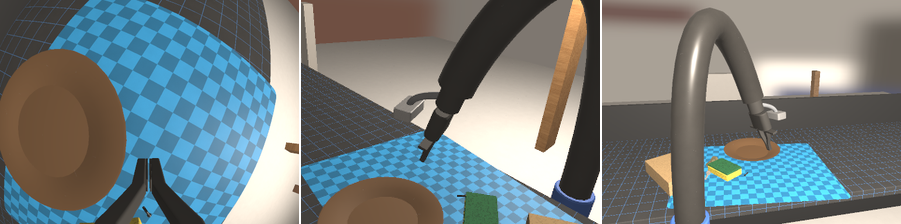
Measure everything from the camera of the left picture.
further back: the spot at 277,165 or the spot at 147,107: the spot at 277,165
camera-to-bolt at 146,212 distance: 6.2 in
the spot at 52,11 depth from viewpoint: 6.4 in
the spot at 3,130/the spot at 48,17 farther from lens: the spot at 48,17
depth offset the spot at 257,165 relative to the spot at 27,82: 31.7 in
range to the plate at 62,130: 6.0 in
